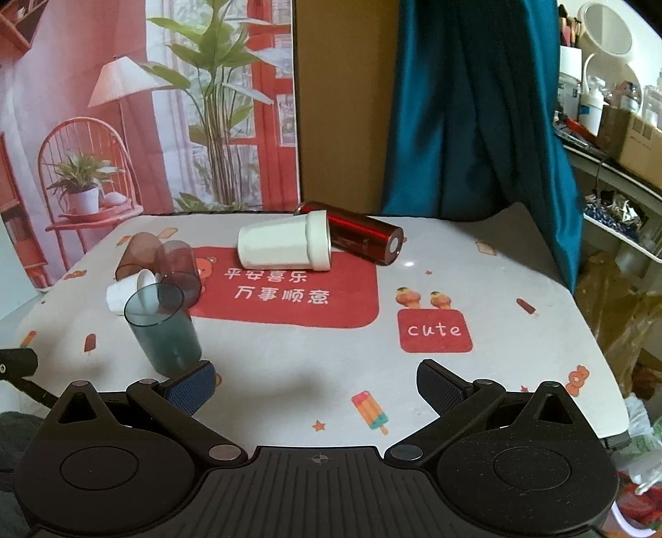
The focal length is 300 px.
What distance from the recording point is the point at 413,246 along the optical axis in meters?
0.53

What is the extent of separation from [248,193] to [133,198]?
0.38 m

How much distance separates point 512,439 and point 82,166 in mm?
1103

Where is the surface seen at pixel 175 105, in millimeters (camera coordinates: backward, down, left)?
(-657, -490, 380)

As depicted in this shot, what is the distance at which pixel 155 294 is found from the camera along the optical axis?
308 millimetres

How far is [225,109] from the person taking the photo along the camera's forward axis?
68.6 centimetres

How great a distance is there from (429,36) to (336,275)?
0.46m

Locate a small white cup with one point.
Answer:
(124,294)

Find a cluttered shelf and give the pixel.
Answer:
(612, 124)

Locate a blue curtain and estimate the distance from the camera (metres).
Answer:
[476, 108], 0.407 metres

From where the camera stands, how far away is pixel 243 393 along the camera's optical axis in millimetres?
309

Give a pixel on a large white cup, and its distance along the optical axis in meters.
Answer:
(286, 246), 0.433 meters

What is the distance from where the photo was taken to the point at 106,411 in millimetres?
63

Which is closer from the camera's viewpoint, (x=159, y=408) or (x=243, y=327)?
(x=159, y=408)

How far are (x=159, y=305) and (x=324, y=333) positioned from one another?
0.20 m

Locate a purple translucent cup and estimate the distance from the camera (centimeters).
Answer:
(178, 269), 38.4 centimeters

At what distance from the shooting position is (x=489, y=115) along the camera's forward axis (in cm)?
39.7

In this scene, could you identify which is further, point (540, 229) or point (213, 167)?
point (213, 167)

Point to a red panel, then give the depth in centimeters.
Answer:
(290,290), 44.3 centimeters

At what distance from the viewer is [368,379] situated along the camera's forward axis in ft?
1.05

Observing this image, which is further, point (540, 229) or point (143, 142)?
point (143, 142)

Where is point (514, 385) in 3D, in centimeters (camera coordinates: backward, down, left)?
(-29.1, 11.1, -22.6)

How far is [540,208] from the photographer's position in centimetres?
41.1
